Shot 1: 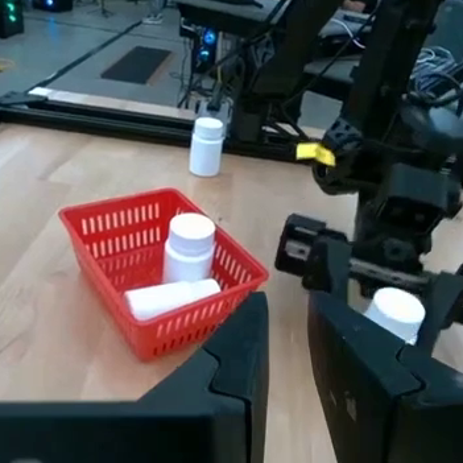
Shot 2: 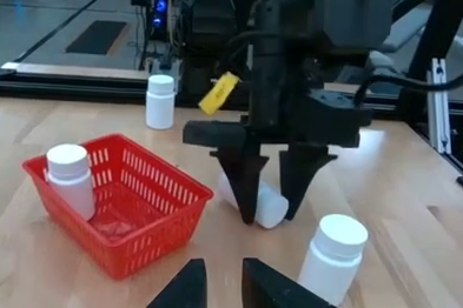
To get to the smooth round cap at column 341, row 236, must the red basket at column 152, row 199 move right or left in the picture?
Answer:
Right
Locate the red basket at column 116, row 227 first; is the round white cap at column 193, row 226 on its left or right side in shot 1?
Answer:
Right
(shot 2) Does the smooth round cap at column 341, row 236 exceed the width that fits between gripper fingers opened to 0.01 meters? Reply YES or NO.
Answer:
YES
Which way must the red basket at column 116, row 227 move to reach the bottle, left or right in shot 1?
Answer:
Right
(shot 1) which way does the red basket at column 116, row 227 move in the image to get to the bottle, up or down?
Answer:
Up
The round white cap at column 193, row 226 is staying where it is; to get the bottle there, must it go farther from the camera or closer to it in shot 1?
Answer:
Closer
